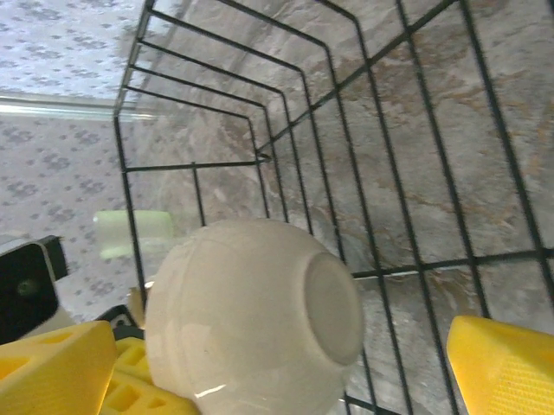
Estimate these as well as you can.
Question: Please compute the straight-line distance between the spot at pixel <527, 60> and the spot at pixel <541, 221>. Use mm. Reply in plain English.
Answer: Close to 68 mm.

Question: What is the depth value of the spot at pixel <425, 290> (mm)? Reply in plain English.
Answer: Roughly 179 mm.

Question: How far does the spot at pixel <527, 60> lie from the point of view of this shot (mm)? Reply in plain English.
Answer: Around 139 mm.

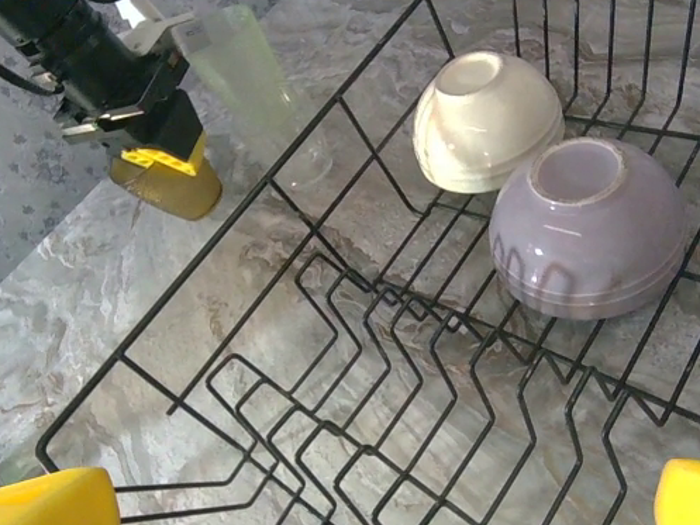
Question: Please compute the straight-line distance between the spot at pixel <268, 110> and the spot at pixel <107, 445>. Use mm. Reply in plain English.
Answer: Close to 350 mm.

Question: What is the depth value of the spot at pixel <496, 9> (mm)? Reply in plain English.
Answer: Roughly 581 mm.

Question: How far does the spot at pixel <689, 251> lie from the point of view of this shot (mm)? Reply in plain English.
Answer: Around 322 mm.

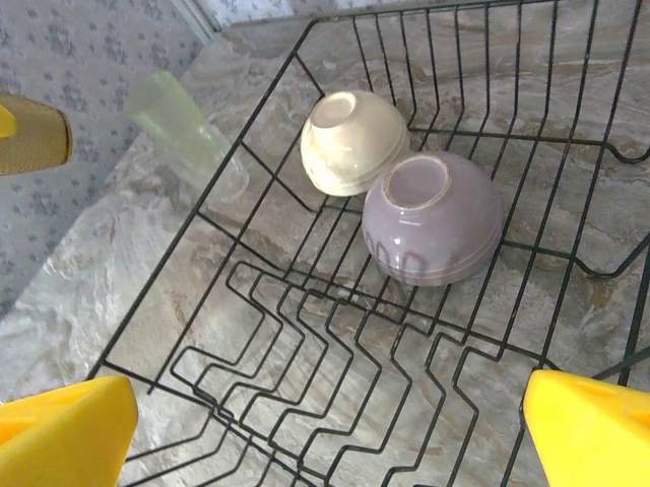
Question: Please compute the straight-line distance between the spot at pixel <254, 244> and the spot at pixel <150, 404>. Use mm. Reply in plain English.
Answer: Close to 201 mm.

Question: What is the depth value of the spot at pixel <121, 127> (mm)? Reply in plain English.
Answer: Roughly 736 mm.

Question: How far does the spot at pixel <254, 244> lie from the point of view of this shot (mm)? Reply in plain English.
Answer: Around 459 mm.

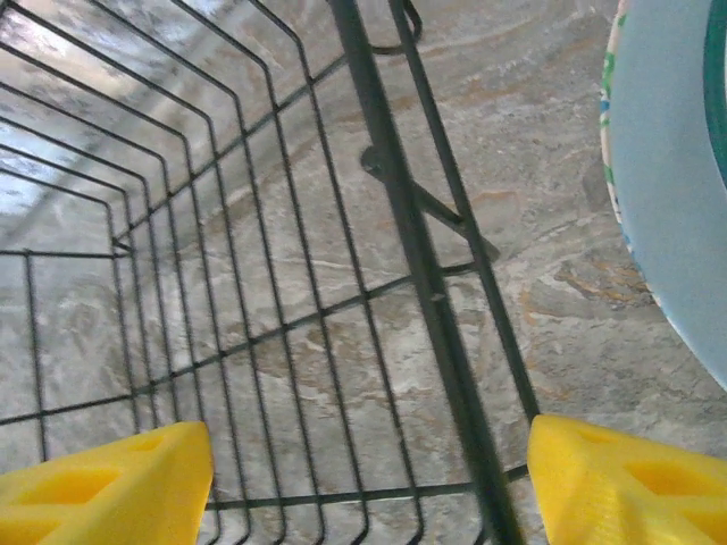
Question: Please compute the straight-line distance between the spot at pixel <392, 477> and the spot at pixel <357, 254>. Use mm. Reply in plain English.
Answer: Close to 107 mm.

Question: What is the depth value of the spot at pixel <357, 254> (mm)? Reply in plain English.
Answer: Roughly 222 mm.

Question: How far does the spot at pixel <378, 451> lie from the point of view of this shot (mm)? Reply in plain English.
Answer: Around 210 mm.

